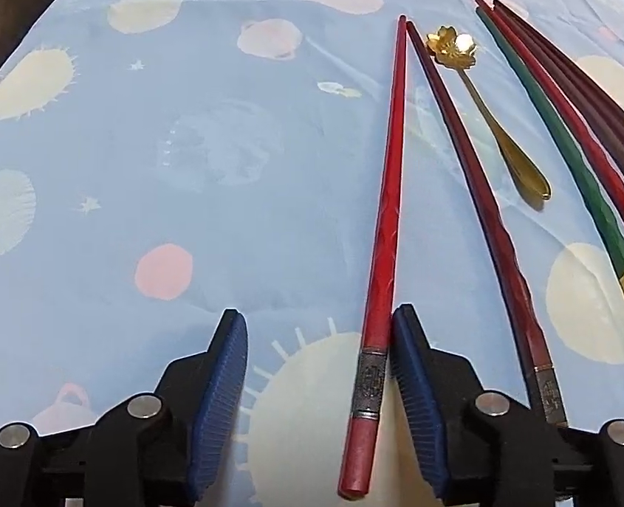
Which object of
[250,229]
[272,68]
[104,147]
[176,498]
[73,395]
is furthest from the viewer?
[272,68]

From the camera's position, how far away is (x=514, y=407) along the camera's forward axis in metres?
0.078

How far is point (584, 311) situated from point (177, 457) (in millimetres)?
129

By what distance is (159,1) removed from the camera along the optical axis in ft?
0.813

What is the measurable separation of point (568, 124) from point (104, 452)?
21.9cm

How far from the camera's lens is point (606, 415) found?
111 millimetres

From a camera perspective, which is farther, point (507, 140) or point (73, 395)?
point (507, 140)

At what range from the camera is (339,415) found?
0.380ft

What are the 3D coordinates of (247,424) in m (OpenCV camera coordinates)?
(-0.017, 0.046, 0.114)

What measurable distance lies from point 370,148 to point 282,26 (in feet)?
0.348

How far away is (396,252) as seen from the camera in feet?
0.477

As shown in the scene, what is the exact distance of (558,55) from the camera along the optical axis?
0.724 ft

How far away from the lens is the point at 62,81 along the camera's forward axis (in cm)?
20.1

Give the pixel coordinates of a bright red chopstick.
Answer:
(383, 251)

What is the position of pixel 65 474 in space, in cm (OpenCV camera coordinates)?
(-4.4, 4.2, 6.7)

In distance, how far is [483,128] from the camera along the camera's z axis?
0.181 metres

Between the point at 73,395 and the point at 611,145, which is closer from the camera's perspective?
the point at 73,395

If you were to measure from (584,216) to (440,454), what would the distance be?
127 mm
